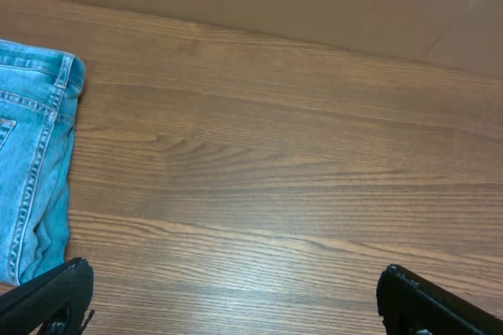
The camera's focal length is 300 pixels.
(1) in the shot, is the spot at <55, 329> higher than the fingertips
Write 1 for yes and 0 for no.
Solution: 0
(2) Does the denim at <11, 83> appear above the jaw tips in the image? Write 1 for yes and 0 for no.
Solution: 1
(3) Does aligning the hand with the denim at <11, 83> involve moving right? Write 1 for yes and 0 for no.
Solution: 0
